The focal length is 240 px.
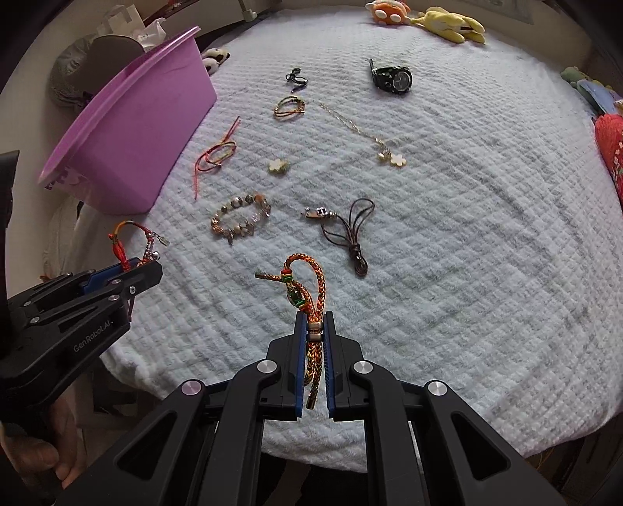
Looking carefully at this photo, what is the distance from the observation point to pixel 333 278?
22.8 centimetres

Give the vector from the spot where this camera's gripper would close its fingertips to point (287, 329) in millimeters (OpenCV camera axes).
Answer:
(-25, 23, 91)

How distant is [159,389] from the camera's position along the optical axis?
0.215 metres

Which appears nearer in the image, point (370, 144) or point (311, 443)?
point (311, 443)

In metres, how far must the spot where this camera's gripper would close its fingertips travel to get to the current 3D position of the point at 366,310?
0.096

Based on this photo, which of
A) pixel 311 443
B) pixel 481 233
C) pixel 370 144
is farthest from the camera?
pixel 370 144

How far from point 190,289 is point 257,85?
0.411 meters

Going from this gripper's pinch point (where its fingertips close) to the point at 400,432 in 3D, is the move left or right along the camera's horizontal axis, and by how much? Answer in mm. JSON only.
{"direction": "right", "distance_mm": 20}

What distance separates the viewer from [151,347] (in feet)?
0.764

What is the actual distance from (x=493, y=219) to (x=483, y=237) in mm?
32

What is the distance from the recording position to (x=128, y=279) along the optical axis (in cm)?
12.3

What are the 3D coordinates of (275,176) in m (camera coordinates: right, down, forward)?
(-0.046, -0.112, 0.283)

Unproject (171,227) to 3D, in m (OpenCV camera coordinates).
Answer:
(-0.193, -0.053, 0.284)

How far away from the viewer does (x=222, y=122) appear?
1.143 feet

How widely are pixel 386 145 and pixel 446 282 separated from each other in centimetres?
18.3

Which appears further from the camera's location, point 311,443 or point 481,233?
point 481,233

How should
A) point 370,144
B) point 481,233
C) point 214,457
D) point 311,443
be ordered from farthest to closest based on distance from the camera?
point 370,144, point 481,233, point 311,443, point 214,457

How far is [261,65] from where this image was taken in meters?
0.409

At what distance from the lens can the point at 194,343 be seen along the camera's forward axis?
227mm

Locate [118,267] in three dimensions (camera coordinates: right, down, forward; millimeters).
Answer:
(-146, 2, 137)

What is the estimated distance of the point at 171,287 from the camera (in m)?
0.256

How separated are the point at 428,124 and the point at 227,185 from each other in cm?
29.3

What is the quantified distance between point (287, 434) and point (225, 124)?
1.485ft

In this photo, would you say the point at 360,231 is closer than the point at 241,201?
Yes

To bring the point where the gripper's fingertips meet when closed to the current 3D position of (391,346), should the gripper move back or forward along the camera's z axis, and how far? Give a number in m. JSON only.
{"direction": "forward", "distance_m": 0.069}

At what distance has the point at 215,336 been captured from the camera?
0.227 metres

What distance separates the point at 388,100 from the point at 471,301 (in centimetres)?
31.3
